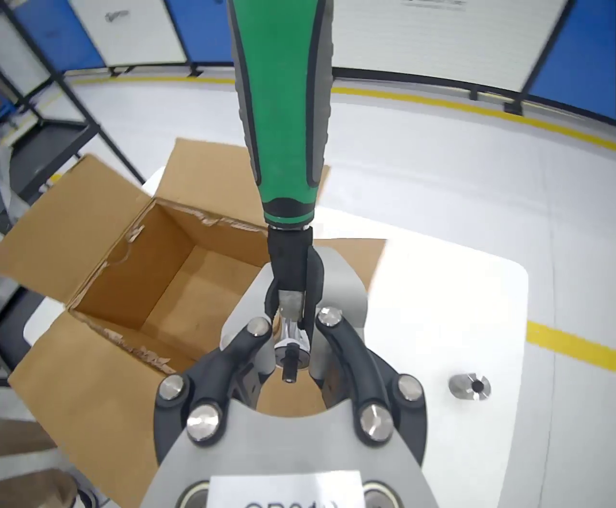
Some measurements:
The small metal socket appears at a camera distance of 323 mm.
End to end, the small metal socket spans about 58 mm.
